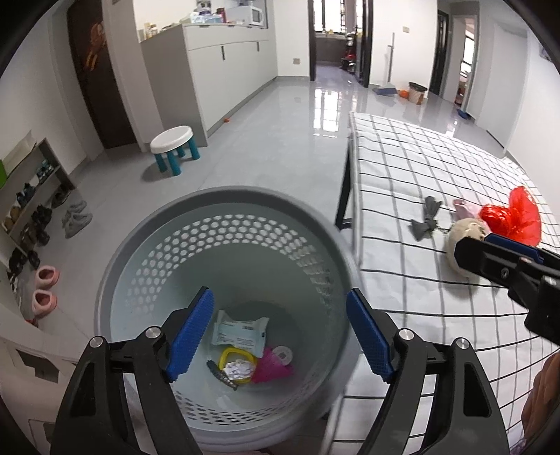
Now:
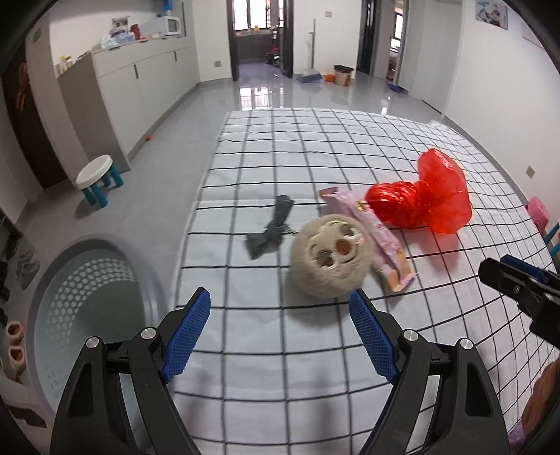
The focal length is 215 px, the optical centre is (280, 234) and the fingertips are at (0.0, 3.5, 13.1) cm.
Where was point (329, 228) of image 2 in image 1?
[474, 226]
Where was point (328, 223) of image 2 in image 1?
[472, 223]
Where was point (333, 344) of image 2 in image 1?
[469, 312]
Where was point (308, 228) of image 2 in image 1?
[462, 223]
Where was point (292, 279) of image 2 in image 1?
[447, 261]
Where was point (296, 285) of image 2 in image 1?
[450, 266]
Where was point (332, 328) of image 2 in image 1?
[467, 301]
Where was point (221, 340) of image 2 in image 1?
[403, 301]
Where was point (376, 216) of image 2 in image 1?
[488, 227]
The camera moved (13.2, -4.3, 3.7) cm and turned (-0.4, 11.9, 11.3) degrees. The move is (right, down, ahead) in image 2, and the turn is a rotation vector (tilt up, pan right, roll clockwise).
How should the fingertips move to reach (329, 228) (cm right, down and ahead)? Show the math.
Same point in image 1: (474, 226)
Lens distortion: too large to triangulate
Depth by eye ≈ 17.0 cm
Right of the camera = (x - centre x) * depth / focal length = (329 - 280) * 17.0 / 215 = 3.9 cm
Down from the camera = (y - centre y) * depth / focal length = (228 - 234) * 17.0 / 215 = -0.5 cm
From the fingertips = (right, down, depth) - fingertips = (3.9, -0.5, 17.0) - (0.0, 3.5, 13.1) = (3.9, -4.0, 3.9) cm
Between the fingers? no
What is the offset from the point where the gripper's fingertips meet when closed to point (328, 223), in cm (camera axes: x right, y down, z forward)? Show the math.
Same point in image 1: (472, 223)
Lens distortion: too large to triangulate
Depth by eye ≈ 17.4 cm
Right of the camera = (x - centre x) * depth / focal length = (328 - 280) * 17.4 / 215 = 3.9 cm
Down from the camera = (y - centre y) * depth / focal length = (223 - 234) * 17.4 / 215 = -0.9 cm
From the fingertips = (right, down, depth) - fingertips = (3.9, -0.9, 17.4) - (0.0, 3.5, 13.1) = (3.9, -4.4, 4.3) cm
Between the fingers? no
